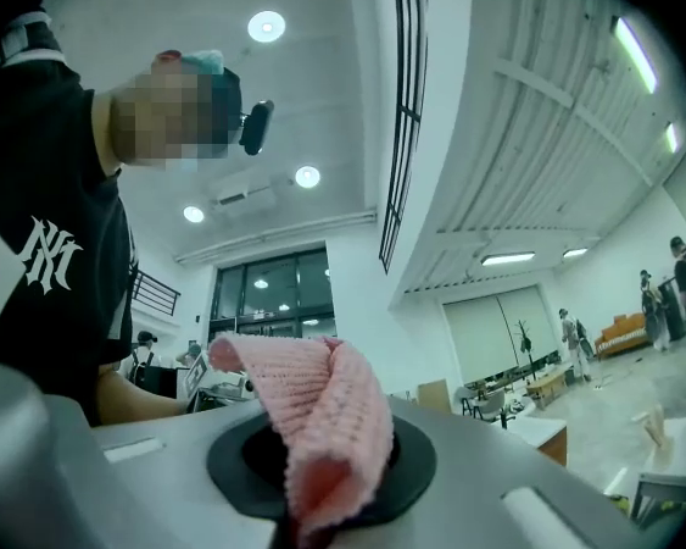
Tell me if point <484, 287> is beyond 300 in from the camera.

no

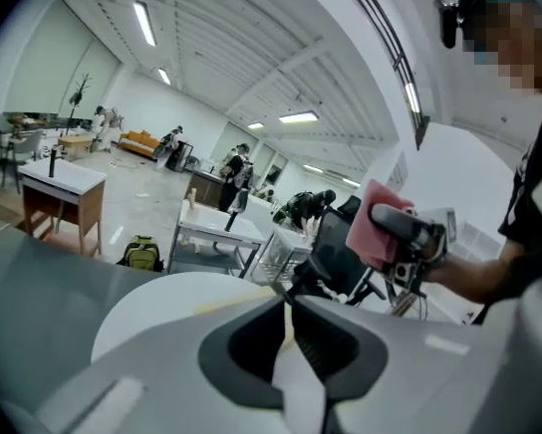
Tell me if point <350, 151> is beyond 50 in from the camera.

yes

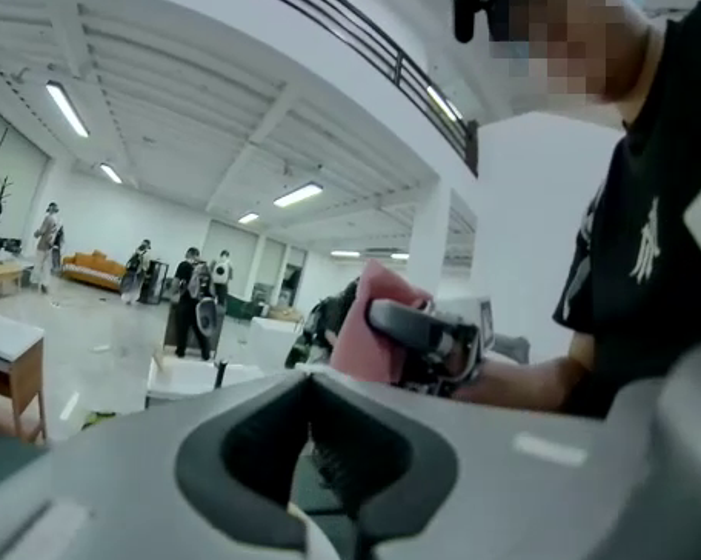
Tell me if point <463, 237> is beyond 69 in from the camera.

yes

